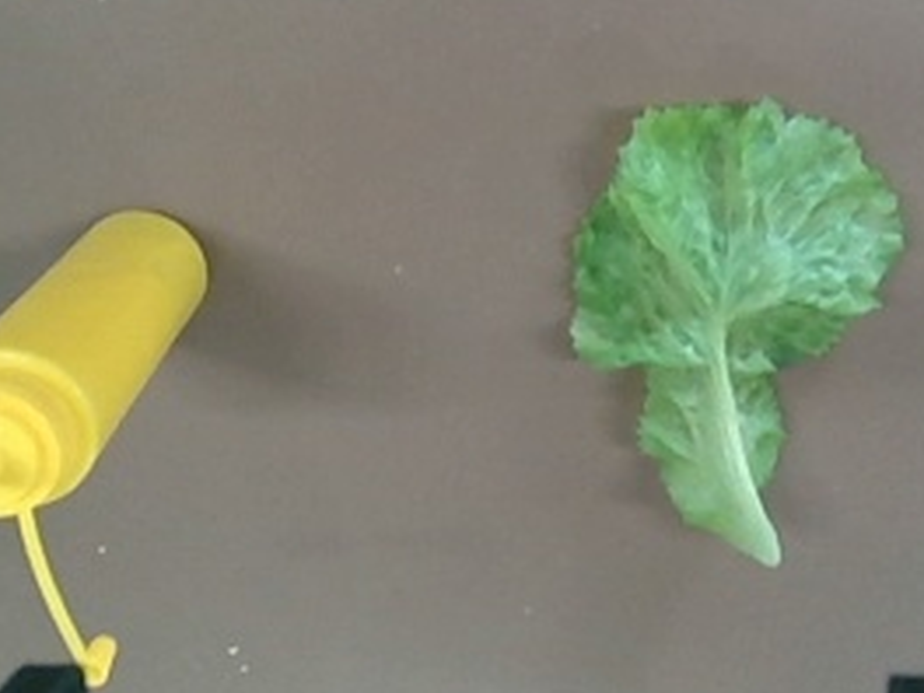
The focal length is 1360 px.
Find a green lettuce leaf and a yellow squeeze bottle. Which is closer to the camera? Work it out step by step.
Green lettuce leaf: pixel (740, 239), depth ≈ 48.3 cm
Yellow squeeze bottle: pixel (15, 418), depth ≈ 34.8 cm
Comparison: 34.8 < 48.3
Closer: yellow squeeze bottle
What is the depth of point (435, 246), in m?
0.500
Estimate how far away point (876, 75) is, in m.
0.485
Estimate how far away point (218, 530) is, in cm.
53.4
